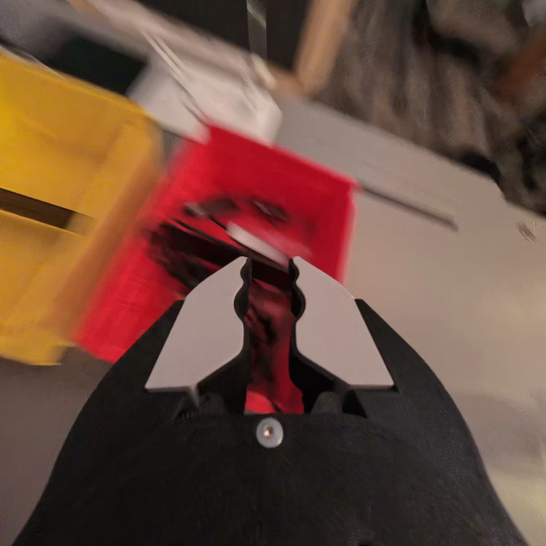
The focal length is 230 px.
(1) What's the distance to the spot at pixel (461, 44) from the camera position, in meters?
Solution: 2.280 meters or so.
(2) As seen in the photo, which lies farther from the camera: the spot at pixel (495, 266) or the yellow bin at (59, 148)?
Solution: The spot at pixel (495, 266) is the farther one.
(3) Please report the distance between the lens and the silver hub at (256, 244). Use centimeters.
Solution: The depth is 33.0 centimeters.
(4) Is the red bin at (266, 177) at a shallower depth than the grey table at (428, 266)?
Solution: Yes.
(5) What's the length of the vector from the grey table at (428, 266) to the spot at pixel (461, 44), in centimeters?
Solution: They're about 334.2 centimeters apart.
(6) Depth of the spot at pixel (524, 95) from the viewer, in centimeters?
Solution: Somewhere near 218.4 centimeters.
